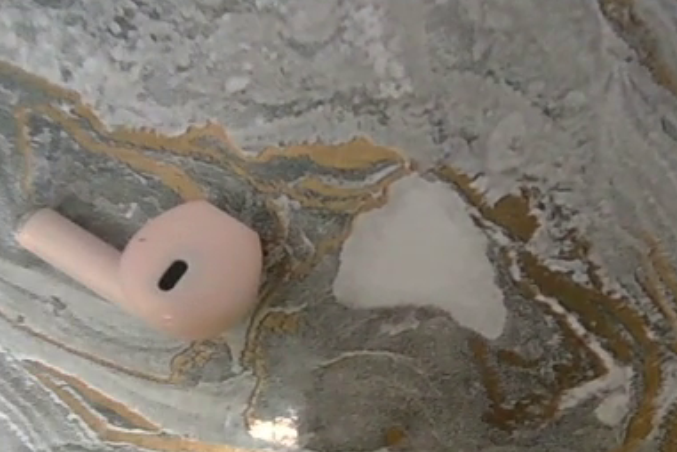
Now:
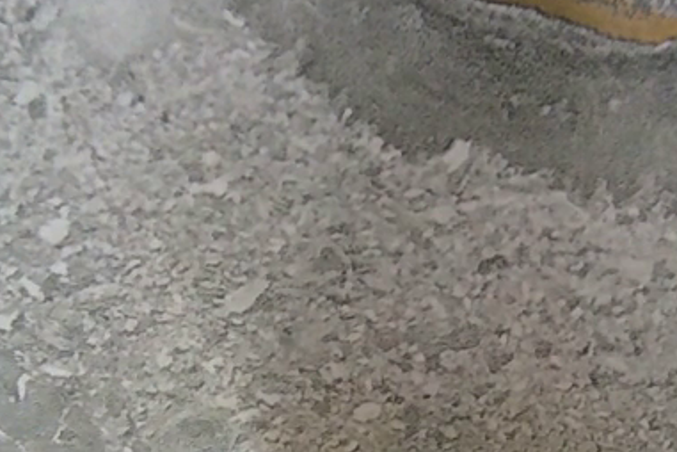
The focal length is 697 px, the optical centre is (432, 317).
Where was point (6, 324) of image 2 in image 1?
out of view
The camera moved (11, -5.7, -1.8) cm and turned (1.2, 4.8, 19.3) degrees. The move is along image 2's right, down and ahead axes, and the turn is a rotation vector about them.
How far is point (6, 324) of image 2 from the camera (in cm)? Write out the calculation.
Match in image 1: out of view, so can't triangulate
Depth by eye ≈ 8.4 cm
